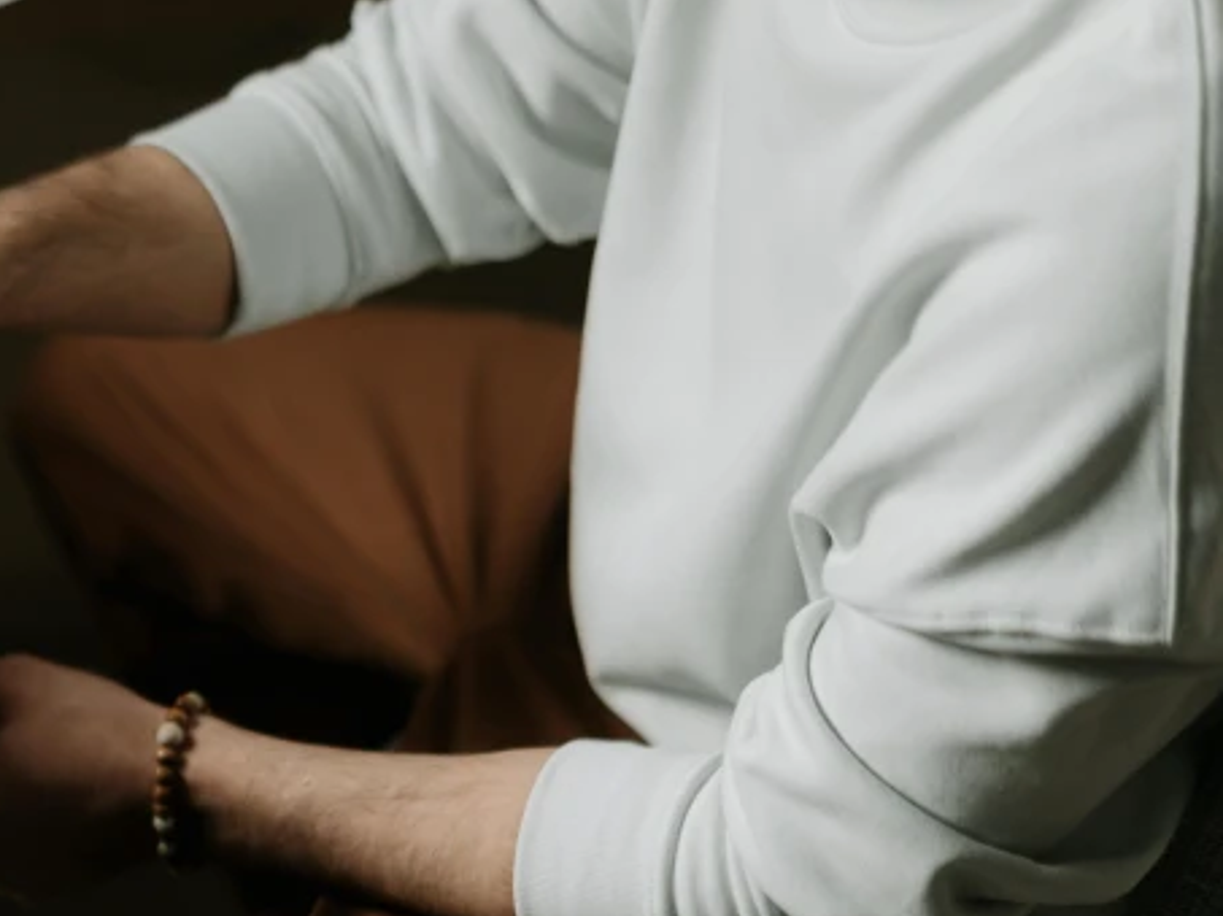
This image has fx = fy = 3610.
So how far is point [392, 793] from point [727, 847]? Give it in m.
~0.14 m

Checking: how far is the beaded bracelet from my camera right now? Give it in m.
Estimated at 1.33 m.

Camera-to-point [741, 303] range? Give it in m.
Estimated at 1.26 m.

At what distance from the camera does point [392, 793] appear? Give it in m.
About 1.29 m from the camera.

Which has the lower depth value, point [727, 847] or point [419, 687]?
Looks like point [727, 847].

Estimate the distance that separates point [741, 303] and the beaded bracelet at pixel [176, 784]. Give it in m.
0.27 m or so.

